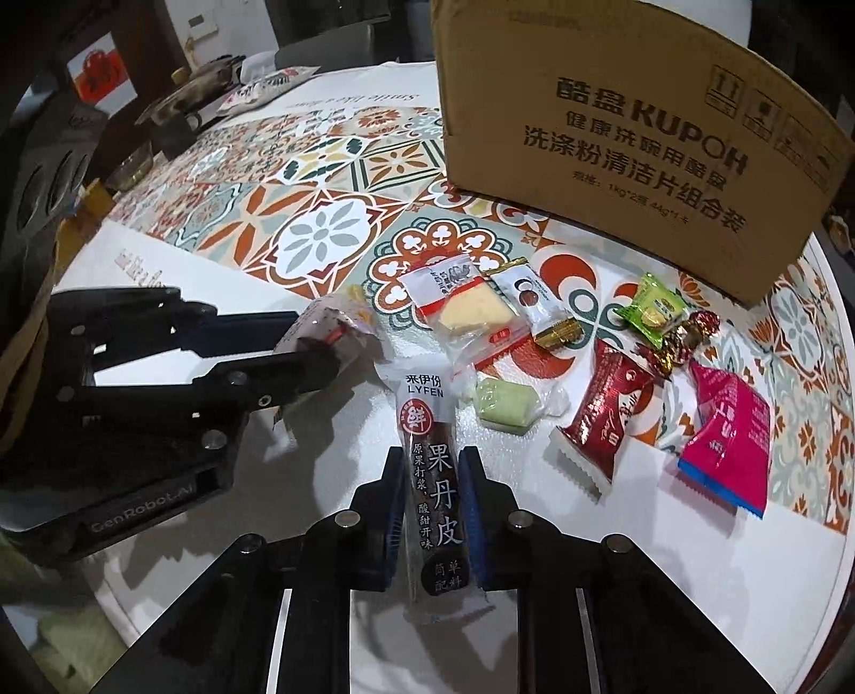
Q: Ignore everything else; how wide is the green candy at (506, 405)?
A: about 0.027 m
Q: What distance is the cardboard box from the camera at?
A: about 0.104 m
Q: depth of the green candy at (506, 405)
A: about 0.139 m
